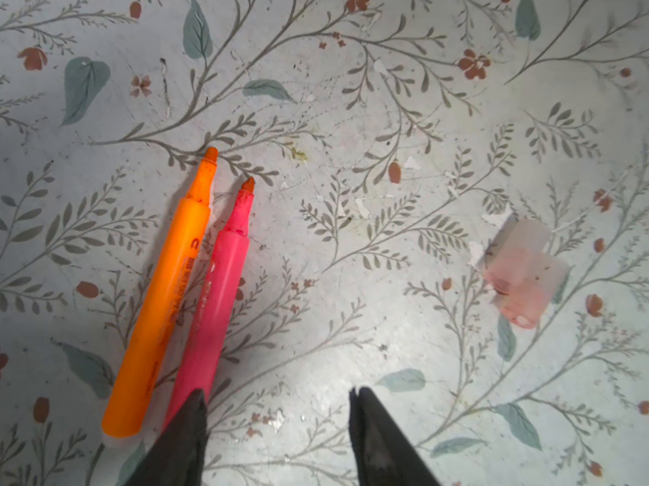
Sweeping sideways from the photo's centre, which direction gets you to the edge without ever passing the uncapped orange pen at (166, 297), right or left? right
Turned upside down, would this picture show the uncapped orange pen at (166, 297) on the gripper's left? no
